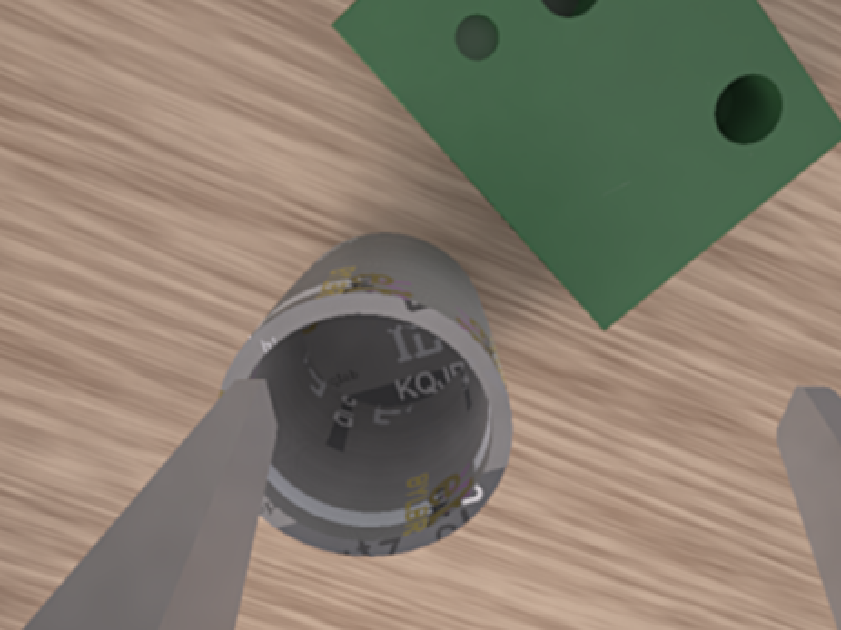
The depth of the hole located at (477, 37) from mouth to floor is 0.007 m.
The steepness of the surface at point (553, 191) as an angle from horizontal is 0 degrees.
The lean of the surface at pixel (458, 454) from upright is 2 degrees.
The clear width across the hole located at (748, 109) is 0.016 m.
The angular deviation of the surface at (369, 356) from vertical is 90 degrees.
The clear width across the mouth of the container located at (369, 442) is 0.056 m.
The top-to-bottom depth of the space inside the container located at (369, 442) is 0.063 m.
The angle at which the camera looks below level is 70 degrees.
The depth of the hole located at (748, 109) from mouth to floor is 0.031 m.
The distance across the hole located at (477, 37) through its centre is 0.010 m.
